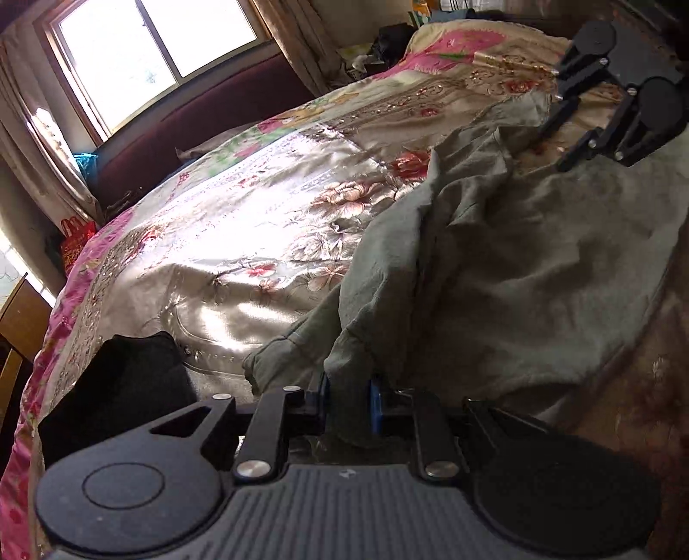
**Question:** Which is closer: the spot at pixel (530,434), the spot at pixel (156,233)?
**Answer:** The spot at pixel (530,434).

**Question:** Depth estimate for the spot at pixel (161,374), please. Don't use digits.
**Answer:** Two hundred fifty-four millimetres.

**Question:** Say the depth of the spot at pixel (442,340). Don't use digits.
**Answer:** One hundred ninety-eight millimetres.

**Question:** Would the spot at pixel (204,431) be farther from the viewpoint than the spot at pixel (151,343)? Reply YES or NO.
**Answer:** NO.

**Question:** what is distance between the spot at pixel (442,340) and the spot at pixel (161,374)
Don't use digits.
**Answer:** Two hundred forty-one millimetres.

